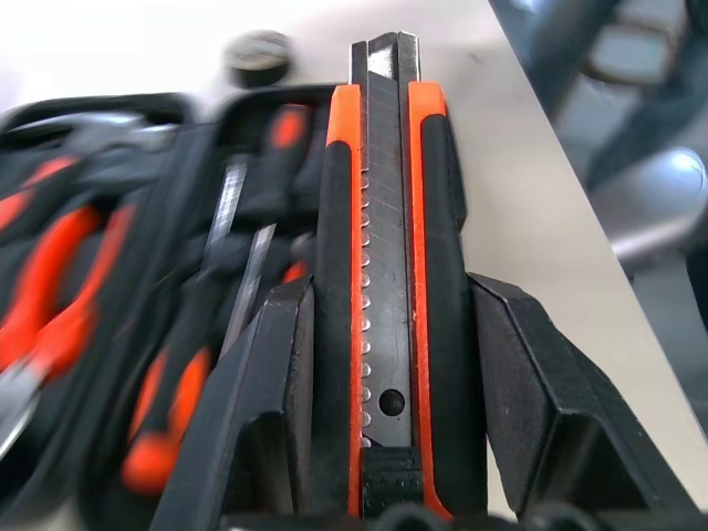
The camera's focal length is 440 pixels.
<question>Depth reading at the orange-black utility knife located at x=387, y=278?</question>
<answer>~9 cm</answer>
<question>what's the real distance the small black tape roll located at x=257, y=50 to the orange-black utility knife located at x=387, y=278</question>
<answer>~25 cm</answer>
<question>How far back from the lens is pixel x=360, y=467?</question>
<answer>~8 cm</answer>
<question>Farther one, pixel x=195, y=290 or the small black tape roll located at x=257, y=50?</question>
<answer>the small black tape roll located at x=257, y=50</answer>
